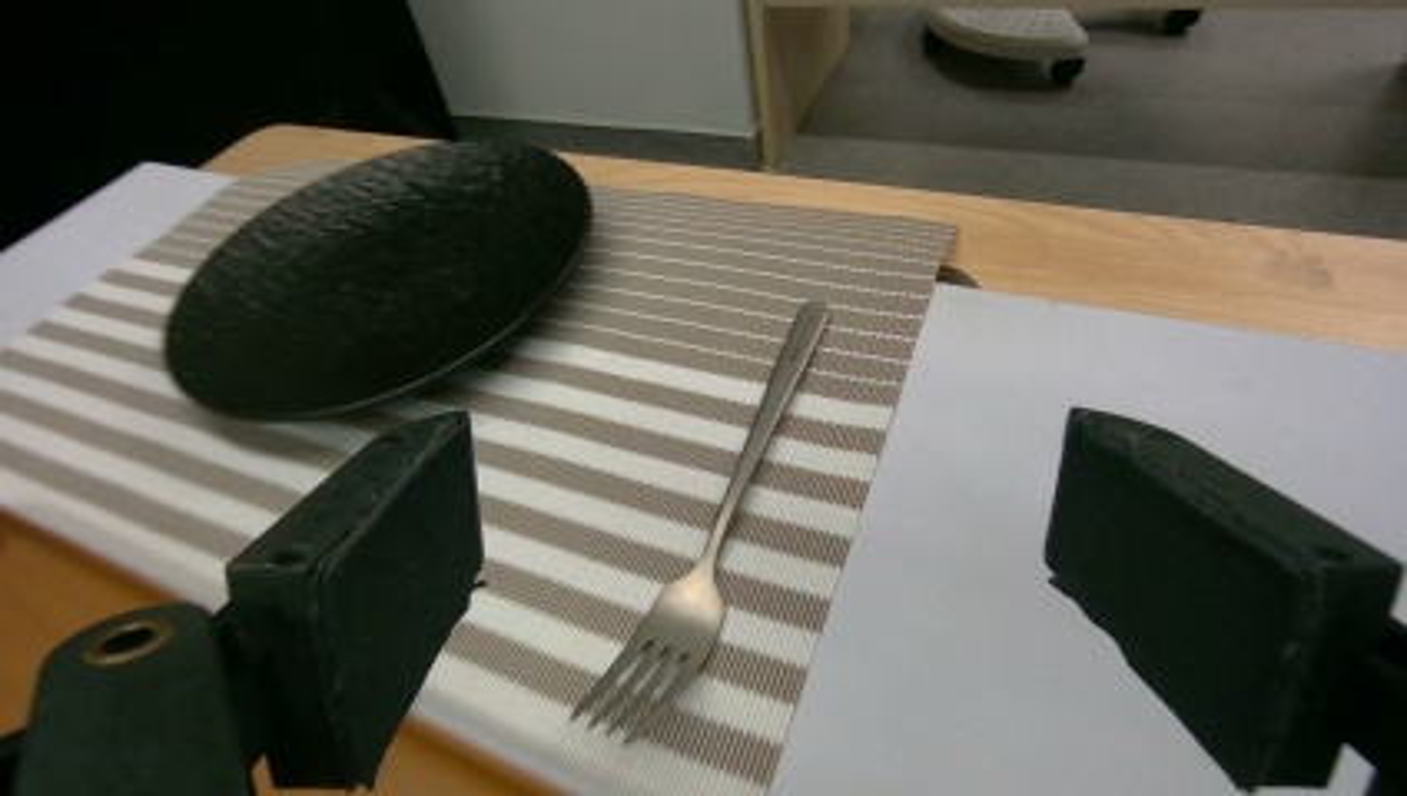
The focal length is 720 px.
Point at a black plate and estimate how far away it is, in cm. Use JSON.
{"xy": [373, 276], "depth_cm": 36.2}
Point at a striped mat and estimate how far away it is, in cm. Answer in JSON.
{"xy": [648, 313], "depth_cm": 32.1}
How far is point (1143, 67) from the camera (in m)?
1.538
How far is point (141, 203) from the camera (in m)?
0.475
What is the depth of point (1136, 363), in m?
0.263
